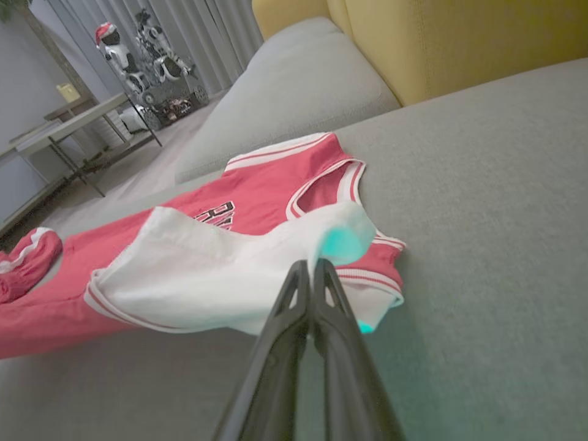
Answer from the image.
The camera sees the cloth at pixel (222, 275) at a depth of 14 cm.
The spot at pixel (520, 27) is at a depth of 47 cm.
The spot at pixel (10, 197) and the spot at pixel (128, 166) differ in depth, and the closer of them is the spot at pixel (10, 197).
